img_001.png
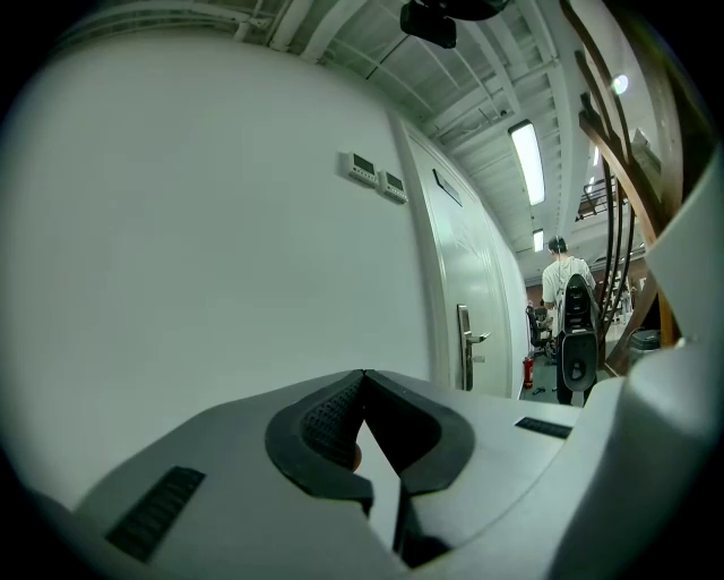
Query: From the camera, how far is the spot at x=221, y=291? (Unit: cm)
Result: 18.2 centimeters
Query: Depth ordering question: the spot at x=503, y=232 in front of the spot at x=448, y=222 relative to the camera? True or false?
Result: False
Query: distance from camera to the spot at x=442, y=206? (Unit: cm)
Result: 69.7 centimeters
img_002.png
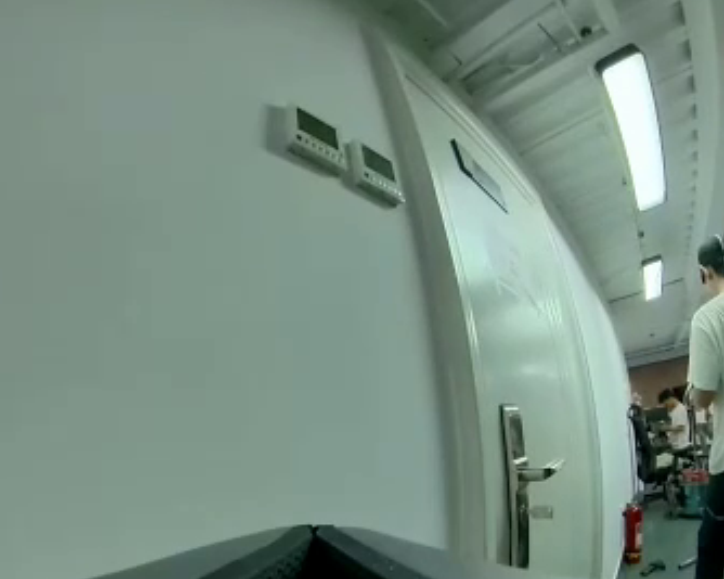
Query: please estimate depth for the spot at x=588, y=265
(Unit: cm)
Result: 299.1 centimeters
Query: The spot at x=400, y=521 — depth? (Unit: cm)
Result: 29.0 centimeters
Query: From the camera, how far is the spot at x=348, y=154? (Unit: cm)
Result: 48.5 centimeters
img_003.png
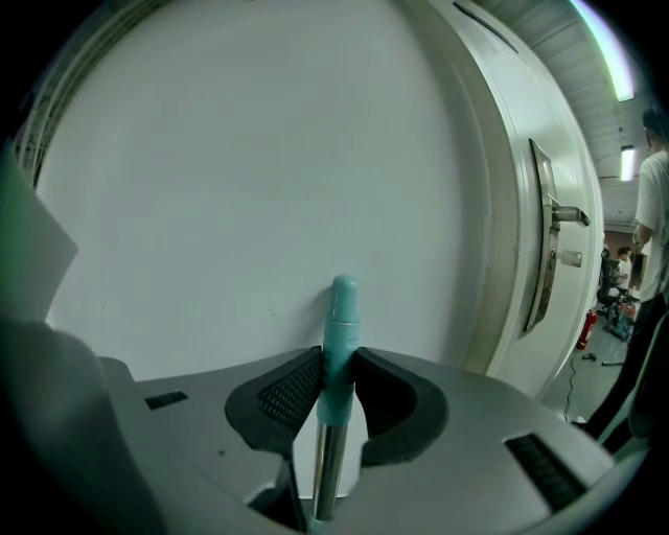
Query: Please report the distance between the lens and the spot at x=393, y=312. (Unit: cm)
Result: 11.9 centimeters
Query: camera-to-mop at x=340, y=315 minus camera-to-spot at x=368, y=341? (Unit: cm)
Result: -2.2 centimeters
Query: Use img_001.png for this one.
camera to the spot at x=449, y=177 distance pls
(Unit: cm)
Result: 94.2 centimeters
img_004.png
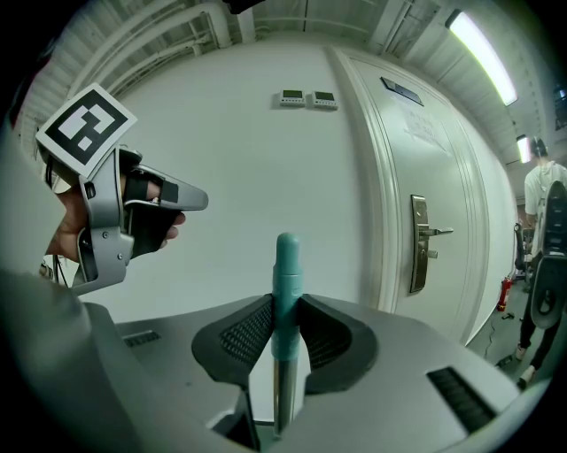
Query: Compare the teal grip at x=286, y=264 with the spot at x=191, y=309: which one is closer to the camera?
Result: The teal grip at x=286, y=264
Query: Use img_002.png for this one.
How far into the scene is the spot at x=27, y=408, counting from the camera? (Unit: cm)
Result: 12.4 centimeters
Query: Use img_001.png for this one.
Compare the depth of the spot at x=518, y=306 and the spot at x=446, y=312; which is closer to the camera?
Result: The spot at x=446, y=312
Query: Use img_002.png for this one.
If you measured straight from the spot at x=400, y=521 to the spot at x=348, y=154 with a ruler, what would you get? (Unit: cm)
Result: 48.4 centimeters
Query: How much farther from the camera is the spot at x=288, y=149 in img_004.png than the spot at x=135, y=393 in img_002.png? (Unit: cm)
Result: 16.9 centimeters
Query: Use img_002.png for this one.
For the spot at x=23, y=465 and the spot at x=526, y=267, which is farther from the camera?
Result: The spot at x=526, y=267
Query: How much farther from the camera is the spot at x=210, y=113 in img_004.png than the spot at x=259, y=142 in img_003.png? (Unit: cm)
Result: 25.9 centimeters
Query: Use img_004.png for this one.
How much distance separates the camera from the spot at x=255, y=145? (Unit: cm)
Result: 34.2 centimeters
